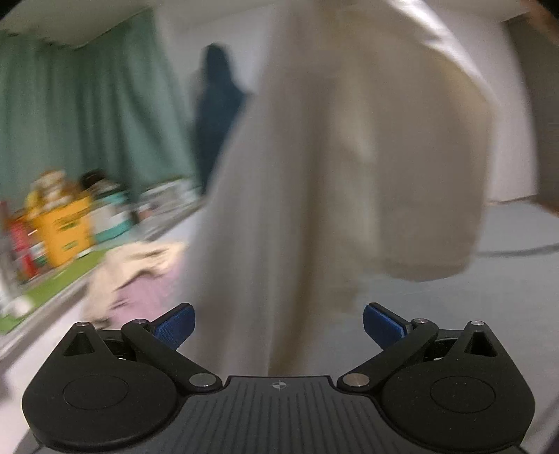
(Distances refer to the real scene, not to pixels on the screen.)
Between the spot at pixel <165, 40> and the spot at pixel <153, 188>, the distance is 38.8 inches.
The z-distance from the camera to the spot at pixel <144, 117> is 49.6 inches.
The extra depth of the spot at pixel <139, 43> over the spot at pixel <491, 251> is 21.9 inches.
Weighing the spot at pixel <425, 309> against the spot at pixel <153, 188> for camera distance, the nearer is the spot at pixel <425, 309>.
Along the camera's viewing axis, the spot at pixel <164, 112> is 49.2 inches out.
